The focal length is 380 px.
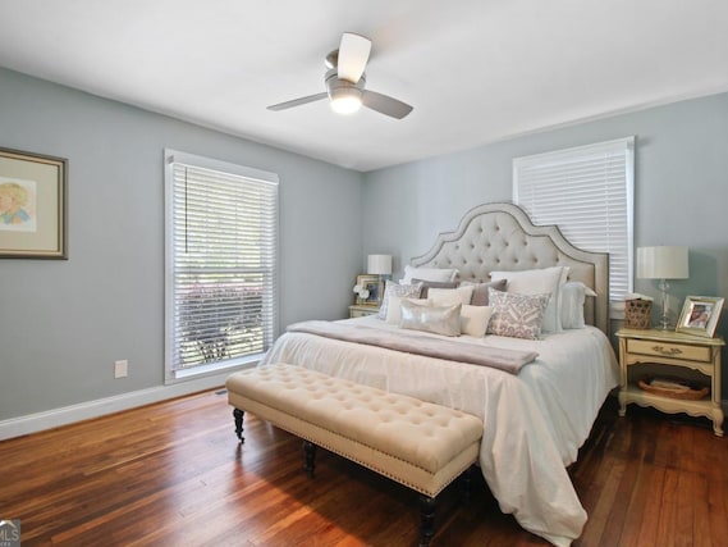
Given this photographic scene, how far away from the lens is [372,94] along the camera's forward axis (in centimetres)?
227

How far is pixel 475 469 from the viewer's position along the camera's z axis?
2.11 meters

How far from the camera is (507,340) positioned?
272 centimetres

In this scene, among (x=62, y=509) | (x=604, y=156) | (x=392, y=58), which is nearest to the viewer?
(x=62, y=509)

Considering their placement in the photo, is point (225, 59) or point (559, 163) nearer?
point (225, 59)

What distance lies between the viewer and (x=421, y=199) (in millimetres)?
4675

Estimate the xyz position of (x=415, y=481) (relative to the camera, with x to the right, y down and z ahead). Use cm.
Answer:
(21, 87, 162)

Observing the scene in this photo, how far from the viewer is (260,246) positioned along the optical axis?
13.3 feet

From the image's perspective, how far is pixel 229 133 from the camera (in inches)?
147

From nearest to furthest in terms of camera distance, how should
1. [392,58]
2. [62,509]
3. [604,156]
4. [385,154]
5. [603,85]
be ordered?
[62,509], [392,58], [603,85], [604,156], [385,154]

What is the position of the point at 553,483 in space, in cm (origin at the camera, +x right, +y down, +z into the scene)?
(82, 91, 170)

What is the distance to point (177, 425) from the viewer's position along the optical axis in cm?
279

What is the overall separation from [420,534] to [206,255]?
114 inches

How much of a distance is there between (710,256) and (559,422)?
2.12 meters

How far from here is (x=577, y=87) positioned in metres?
2.86

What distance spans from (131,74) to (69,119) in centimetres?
65

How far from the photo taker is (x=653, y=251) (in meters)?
2.97

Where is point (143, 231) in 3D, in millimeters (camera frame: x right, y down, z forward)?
(-1856, -355, 3155)

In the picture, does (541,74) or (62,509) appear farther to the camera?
(541,74)

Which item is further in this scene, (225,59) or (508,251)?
(508,251)

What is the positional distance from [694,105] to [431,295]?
2.48m

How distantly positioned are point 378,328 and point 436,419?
4.29 feet

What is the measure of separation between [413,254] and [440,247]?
0.48m
